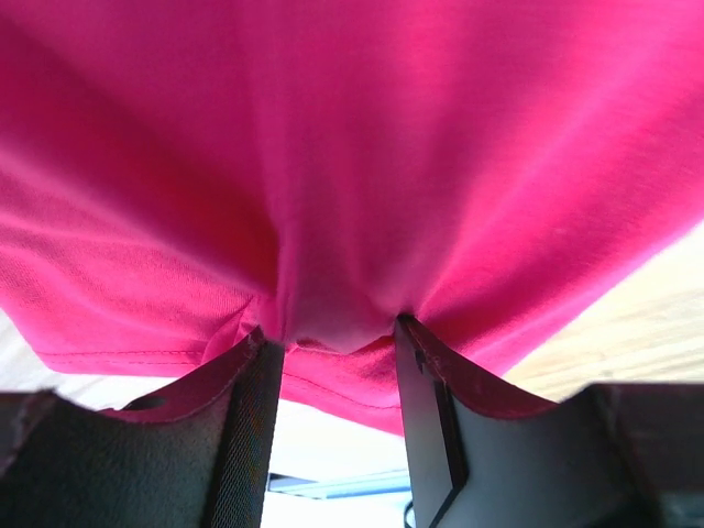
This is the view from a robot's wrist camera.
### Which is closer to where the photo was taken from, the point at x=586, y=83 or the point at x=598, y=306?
point at x=586, y=83

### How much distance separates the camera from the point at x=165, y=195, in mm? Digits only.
106

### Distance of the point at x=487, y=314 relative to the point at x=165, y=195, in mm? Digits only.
97

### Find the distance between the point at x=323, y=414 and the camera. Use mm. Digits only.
249

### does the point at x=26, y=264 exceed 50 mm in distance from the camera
yes

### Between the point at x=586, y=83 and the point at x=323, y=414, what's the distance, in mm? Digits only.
216

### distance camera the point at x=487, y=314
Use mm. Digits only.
133

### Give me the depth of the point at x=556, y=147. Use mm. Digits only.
91

